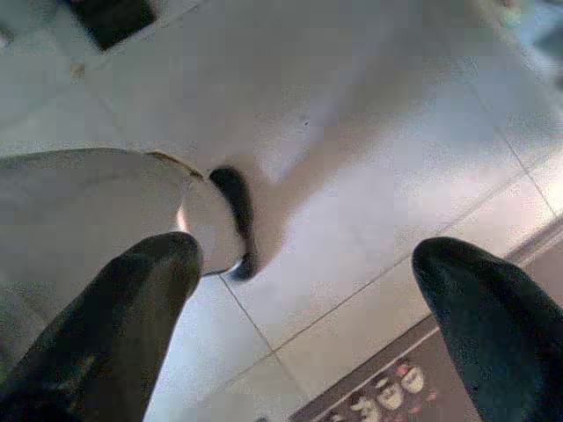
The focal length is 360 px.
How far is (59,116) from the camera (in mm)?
591

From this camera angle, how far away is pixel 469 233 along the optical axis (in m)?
0.599

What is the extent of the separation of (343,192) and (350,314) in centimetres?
20.7

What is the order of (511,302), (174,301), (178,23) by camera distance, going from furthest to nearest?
(178,23), (174,301), (511,302)

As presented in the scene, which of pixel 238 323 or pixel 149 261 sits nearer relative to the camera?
pixel 149 261

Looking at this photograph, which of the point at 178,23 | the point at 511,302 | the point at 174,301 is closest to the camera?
the point at 511,302

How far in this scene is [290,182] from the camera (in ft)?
1.937

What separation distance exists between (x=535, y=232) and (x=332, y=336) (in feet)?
1.262

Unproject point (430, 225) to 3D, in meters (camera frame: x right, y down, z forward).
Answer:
(0.249, 0.029, 0.597)

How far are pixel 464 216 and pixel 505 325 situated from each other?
1.946 feet

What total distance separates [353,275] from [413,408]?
0.793 ft

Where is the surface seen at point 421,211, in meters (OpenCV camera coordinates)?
(0.233, 0.005, 0.595)

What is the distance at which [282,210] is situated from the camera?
23.44 inches

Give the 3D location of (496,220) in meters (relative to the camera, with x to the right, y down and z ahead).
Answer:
(0.361, 0.020, 0.597)

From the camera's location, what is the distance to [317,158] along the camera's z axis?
586mm

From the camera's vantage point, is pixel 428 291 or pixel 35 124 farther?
pixel 35 124

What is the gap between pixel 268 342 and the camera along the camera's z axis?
61.7 cm

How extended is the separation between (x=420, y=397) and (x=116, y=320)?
65.8cm

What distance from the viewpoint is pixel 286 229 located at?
1.963 feet

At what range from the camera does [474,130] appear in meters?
0.586

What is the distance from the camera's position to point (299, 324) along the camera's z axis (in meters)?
0.613

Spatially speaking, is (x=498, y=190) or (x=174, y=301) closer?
(x=174, y=301)

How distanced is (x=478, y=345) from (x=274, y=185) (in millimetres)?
521
